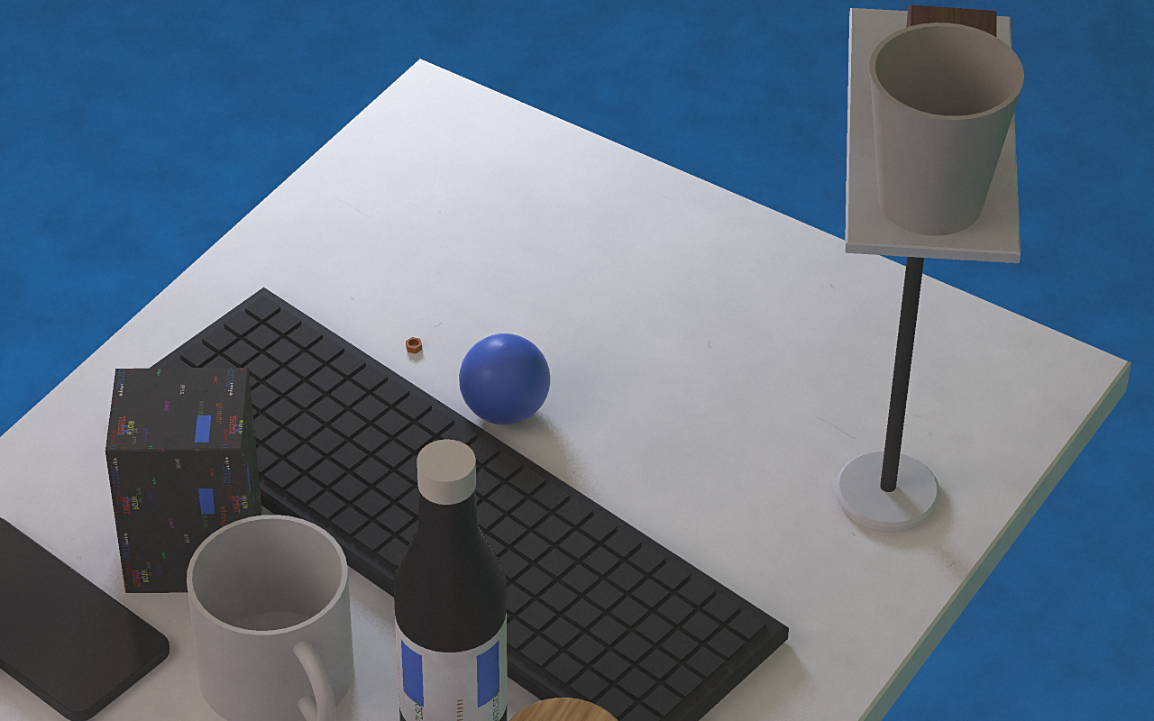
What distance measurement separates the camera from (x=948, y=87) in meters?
1.573

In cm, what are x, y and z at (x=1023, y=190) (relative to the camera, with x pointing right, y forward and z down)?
(46.0, 309.8, -17.5)

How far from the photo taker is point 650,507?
1.829 meters

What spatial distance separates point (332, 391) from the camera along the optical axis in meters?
1.878

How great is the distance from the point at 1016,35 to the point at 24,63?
107.4 centimetres

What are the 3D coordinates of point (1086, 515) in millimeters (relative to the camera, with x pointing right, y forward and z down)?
(470, 2772, 143)

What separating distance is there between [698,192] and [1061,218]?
43.67 inches

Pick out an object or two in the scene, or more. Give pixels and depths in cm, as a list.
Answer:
- cup (935, 150): 151.7 cm
- nut (414, 342): 192.8 cm

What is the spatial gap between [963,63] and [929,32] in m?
0.025

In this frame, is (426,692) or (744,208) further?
(744,208)

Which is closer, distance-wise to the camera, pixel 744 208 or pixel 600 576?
pixel 600 576

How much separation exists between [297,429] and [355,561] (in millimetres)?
111

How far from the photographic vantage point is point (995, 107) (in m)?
1.505

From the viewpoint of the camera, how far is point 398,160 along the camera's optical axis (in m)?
2.058

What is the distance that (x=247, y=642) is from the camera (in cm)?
164.9

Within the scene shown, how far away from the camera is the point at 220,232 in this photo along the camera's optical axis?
3039mm

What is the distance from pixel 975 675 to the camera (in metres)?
2.635

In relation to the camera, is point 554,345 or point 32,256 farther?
point 32,256
